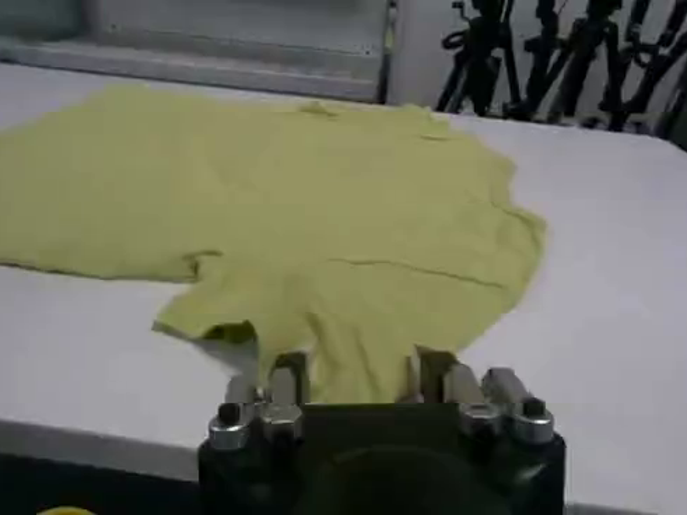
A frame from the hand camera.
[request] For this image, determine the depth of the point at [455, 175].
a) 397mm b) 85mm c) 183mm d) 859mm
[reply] a)
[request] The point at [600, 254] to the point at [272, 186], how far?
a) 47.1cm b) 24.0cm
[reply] b)
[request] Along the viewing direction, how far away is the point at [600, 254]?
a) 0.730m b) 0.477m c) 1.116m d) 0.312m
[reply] d)
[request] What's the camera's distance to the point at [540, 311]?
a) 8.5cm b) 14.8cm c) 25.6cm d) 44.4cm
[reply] c)
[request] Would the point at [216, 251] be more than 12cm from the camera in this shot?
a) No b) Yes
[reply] b)
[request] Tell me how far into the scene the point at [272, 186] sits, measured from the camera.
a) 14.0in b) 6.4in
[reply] a)
